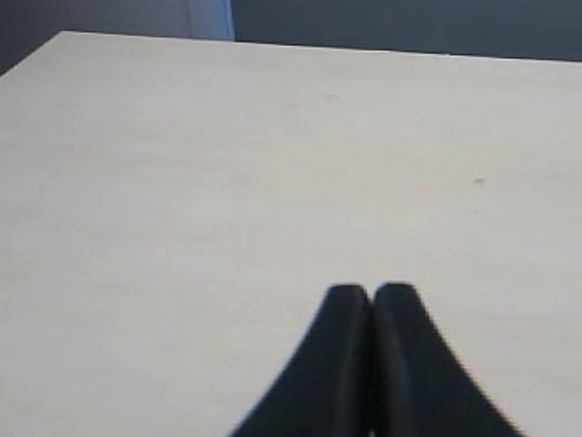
how far apart the spot at (51, 339) and the spot at (268, 297)
[millimeters] Reply in plain English.
Straight-line distance, the spot at (51, 339) to the spot at (268, 297): 112 mm.

Say the depth of the spot at (449, 235). [millimeters] Use a full sentence.
In camera coordinates, the spot at (449, 235) has a depth of 486 mm.

Please tell me whether the spot at (51, 339) or the spot at (242, 178) is farther from the camera. Use a full sentence.
Comparing how far the spot at (51, 339) and the spot at (242, 178) are from the camera, the farther is the spot at (242, 178).

Depth of the spot at (180, 237) from the viewer (millimeters)? Use a full sentence.
The depth of the spot at (180, 237) is 503 mm.

